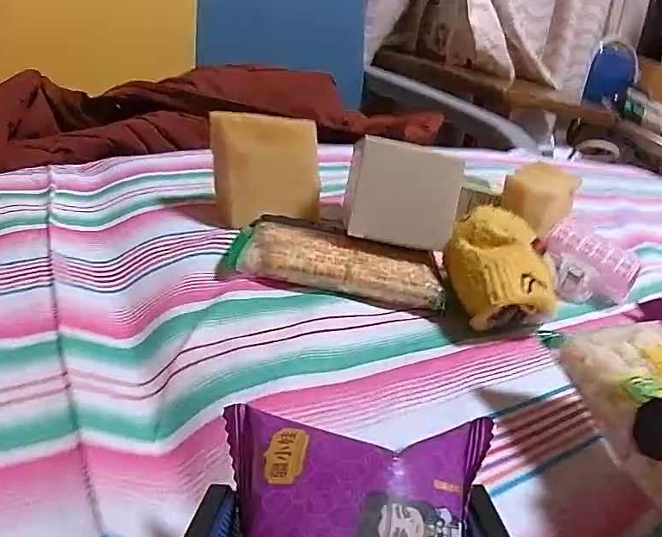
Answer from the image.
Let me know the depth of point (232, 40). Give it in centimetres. 93.6cm
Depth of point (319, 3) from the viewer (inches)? 39.7in
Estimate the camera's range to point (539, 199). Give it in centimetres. 31.9cm
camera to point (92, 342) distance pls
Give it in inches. 8.1in
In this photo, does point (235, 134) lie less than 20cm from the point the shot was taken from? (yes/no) no
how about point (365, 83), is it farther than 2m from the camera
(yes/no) no
